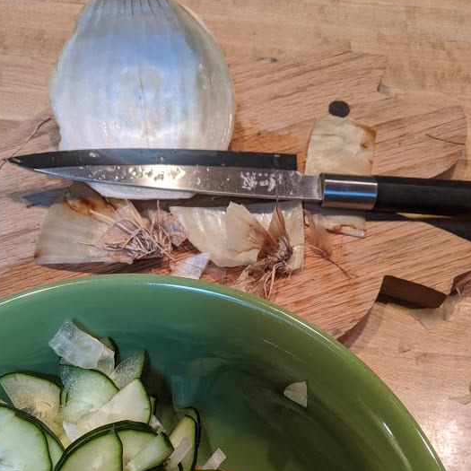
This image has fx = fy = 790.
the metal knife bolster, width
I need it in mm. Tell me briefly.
Approximately 16mm.
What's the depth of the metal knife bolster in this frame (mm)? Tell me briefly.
It's roughly 386mm from the lens.
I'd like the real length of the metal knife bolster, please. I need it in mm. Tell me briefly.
About 28mm.
